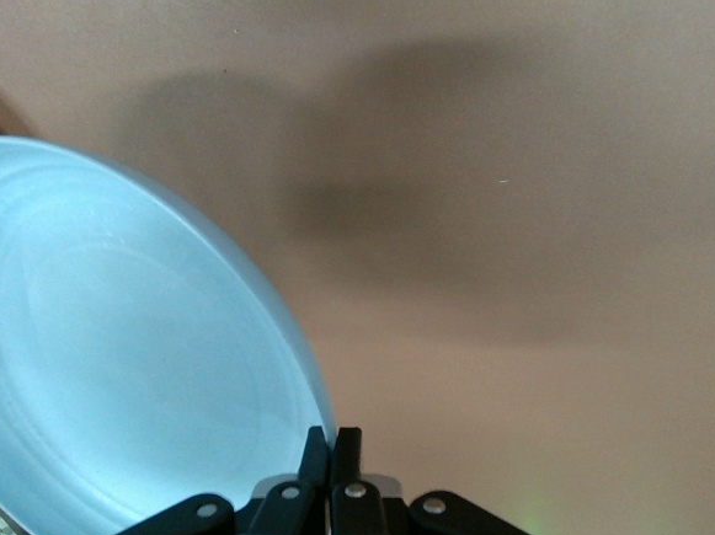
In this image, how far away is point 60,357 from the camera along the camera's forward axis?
0.207m

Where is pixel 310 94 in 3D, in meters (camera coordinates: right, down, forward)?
(-0.027, -0.100, 0.276)

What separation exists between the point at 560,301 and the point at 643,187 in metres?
0.089

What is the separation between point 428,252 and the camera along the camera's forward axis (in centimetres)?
31.7

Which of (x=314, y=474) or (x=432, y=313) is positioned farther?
(x=432, y=313)

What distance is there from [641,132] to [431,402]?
0.845 feet

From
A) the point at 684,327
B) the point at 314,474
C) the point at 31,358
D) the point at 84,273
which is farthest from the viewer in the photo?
the point at 684,327

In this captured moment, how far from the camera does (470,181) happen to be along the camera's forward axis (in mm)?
281

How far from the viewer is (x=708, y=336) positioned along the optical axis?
0.298 metres

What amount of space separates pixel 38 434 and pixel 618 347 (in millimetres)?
343

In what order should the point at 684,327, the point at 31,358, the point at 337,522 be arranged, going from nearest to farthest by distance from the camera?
the point at 337,522 → the point at 31,358 → the point at 684,327

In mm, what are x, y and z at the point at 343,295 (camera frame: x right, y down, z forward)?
(-10, 21, 358)

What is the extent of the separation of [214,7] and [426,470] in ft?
1.373

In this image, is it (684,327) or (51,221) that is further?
(684,327)

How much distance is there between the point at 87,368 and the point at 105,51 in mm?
199

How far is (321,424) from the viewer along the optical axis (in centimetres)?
15.1

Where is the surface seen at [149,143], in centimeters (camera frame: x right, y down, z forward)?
(-14.0, -8.4, 32.3)

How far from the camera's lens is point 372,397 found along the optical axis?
417mm

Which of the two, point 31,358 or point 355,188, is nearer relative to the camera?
point 31,358

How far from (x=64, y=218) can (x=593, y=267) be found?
27.9cm

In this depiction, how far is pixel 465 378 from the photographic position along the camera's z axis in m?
0.374

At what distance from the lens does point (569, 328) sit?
323mm

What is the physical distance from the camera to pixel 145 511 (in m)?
0.220
